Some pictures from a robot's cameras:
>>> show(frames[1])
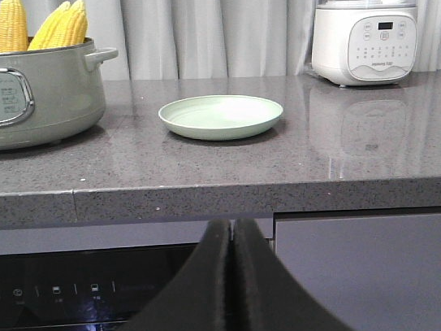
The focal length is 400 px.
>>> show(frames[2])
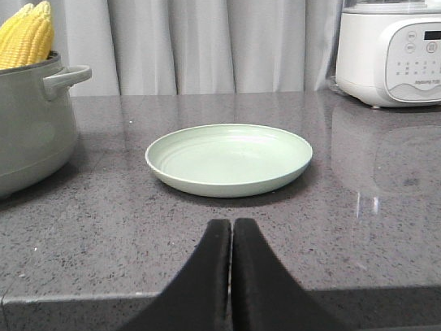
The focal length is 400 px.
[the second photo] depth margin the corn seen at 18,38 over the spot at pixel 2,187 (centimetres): 6.2
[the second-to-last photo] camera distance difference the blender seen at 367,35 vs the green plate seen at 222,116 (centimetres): 12.4
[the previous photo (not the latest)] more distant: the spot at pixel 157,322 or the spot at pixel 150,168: spot at pixel 150,168
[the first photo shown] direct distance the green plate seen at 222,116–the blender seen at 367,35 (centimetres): 36.8
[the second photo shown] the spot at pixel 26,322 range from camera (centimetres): 29.9
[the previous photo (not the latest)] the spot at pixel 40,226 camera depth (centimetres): 47.1
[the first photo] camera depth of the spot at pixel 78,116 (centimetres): 57.8
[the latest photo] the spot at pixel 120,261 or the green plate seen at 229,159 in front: spot at pixel 120,261
